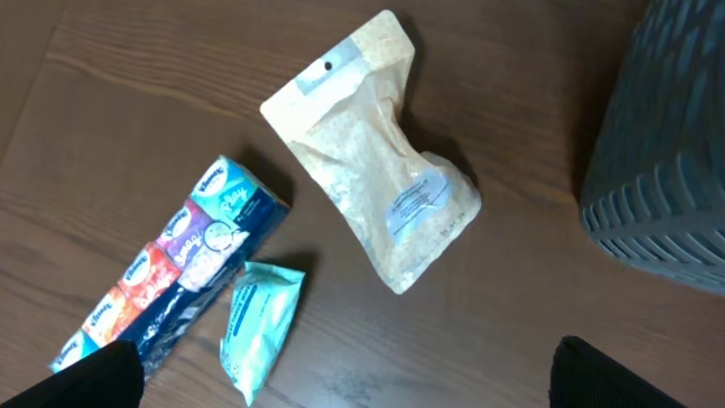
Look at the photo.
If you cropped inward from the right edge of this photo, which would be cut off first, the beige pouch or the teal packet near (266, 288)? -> The beige pouch.
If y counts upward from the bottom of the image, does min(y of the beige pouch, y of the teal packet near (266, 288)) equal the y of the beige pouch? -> No.
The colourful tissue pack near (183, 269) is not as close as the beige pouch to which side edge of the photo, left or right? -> Right.
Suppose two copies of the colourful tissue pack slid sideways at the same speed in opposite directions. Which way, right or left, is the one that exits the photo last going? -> Right.
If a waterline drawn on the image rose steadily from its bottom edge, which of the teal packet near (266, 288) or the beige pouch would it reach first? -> The teal packet.
